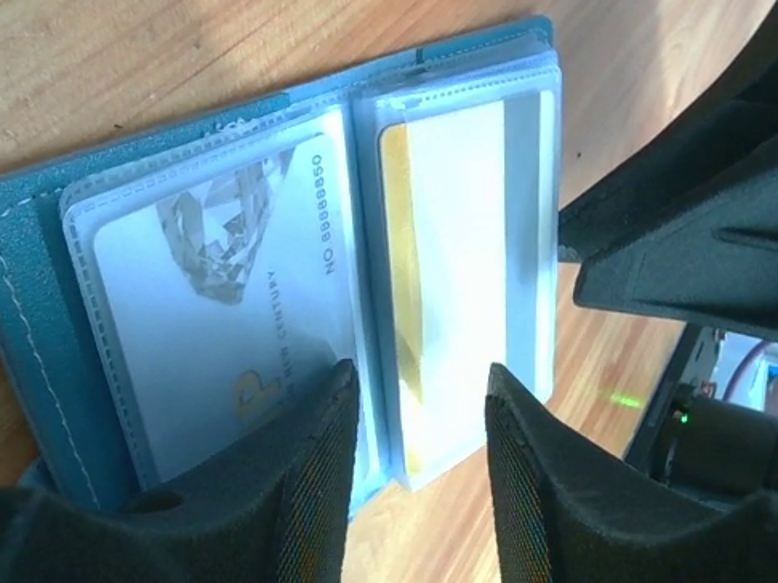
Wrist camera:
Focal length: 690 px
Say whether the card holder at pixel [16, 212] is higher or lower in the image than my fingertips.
higher
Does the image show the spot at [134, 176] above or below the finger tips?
above
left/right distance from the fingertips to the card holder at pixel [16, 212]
2.0 inches to the left
